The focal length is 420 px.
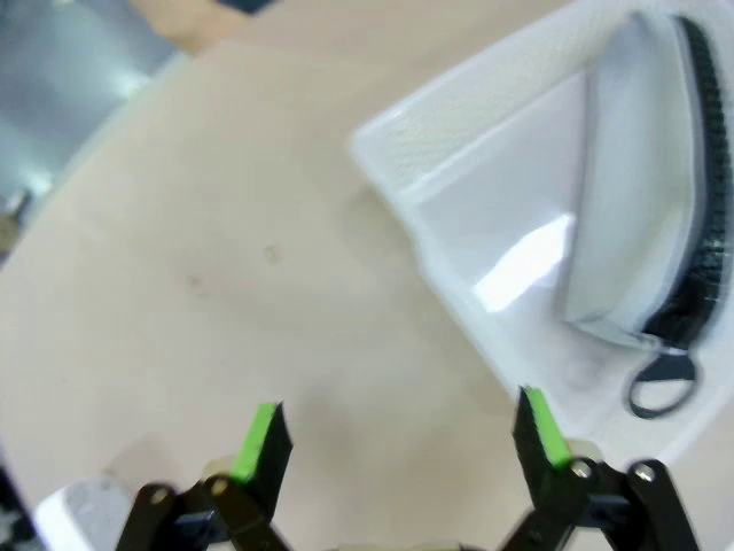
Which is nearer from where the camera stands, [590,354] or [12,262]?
[590,354]

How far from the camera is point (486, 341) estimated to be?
238mm

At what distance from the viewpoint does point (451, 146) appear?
0.241 metres

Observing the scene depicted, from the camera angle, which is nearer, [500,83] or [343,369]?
[500,83]

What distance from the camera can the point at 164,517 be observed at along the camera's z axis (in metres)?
0.076

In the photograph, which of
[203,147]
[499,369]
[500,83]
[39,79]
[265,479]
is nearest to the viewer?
[265,479]

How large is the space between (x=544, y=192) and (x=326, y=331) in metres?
0.162

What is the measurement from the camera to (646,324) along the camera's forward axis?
0.547 feet

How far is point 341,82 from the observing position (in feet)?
0.898

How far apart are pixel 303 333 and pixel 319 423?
5.7 centimetres

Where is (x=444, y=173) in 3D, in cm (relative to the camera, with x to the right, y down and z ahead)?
(4.9, -6.8, 25.2)

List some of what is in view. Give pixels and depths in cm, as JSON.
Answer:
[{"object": "pouch", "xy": [637, 195], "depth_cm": 20.8}]

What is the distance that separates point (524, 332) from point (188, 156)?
264 millimetres

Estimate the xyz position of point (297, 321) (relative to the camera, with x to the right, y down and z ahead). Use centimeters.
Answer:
(-4.3, 2.5, 25.7)

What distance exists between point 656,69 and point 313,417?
1.006 ft

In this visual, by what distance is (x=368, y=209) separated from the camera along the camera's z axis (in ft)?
0.848

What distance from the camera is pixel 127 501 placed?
0.258 metres

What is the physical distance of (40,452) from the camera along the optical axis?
0.911 ft
